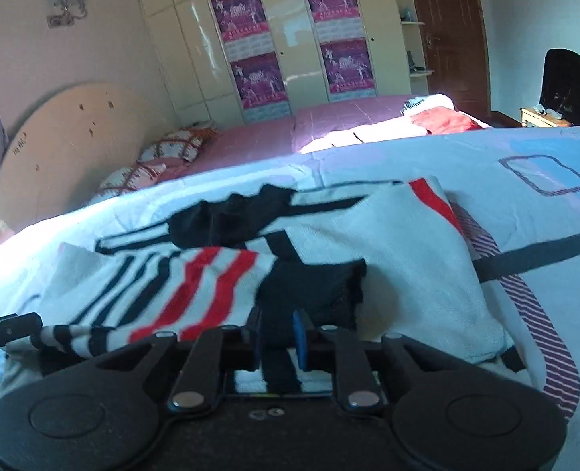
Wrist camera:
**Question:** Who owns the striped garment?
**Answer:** Can't tell from the photo

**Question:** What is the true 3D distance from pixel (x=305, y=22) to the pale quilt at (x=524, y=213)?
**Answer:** 2.35 m

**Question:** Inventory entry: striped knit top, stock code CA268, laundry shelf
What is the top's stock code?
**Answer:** CA268

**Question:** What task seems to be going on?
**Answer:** A garment on a bed seems to be being folded.

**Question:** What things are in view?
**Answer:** Striped garment, bed, pillows, posters, door, shelves, red and white cloths, black gripper

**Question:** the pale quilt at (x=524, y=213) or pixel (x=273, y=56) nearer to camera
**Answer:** the pale quilt at (x=524, y=213)

